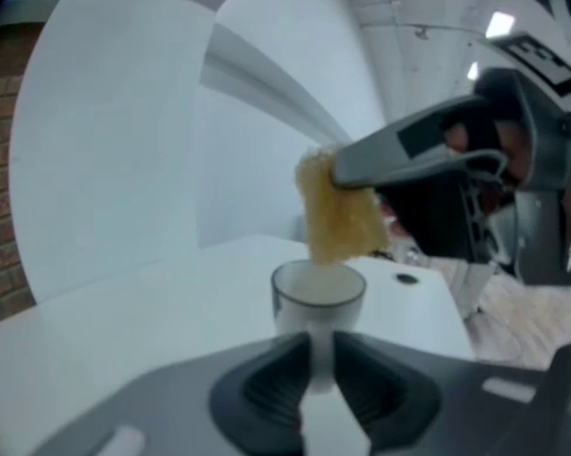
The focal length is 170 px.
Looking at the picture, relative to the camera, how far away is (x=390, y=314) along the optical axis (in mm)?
213

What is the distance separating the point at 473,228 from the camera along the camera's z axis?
7.3cm

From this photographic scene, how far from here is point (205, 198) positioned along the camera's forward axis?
674 mm

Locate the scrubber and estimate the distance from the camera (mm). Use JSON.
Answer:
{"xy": [340, 215], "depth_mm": 120}

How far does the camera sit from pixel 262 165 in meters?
0.891

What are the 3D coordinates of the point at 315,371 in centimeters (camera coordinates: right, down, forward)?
(1.7, 9.4, 9.2)

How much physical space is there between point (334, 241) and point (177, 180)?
438 millimetres

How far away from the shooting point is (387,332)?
0.180m

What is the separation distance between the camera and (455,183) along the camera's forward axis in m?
0.078

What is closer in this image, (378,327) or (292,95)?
(378,327)

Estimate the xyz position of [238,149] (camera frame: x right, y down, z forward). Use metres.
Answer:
(-0.211, -0.347, 0.760)

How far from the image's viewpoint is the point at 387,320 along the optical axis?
20.1 centimetres

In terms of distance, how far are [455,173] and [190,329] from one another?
0.990 ft

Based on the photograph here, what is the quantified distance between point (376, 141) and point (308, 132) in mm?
1274

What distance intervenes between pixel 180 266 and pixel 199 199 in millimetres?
353

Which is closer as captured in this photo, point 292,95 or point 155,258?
point 155,258

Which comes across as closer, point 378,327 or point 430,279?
point 378,327

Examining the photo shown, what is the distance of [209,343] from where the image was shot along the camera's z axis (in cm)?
17.3
